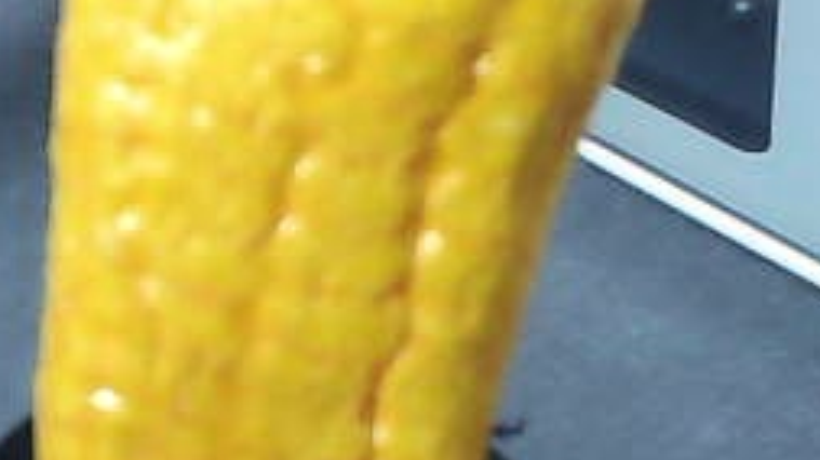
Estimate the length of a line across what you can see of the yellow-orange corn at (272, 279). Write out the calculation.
True size ≈ 3.1 cm
Edges: (46, 264), (525, 297)
Apparent size = √((525 - 46)² + (297 - 264)²) = 480 px
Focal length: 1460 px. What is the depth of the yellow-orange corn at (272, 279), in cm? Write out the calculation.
Depth = focal length × true size / apparent size = 1460 × 3.1 / 480 = 9.4 cm
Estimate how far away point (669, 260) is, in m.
0.47
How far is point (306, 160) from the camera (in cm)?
8.5
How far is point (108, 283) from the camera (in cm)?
9.1
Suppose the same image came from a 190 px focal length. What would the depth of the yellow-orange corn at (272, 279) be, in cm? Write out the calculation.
Depth = focal length × true size / apparent size = 190 × 3.1 / 480 = 1.2 cm
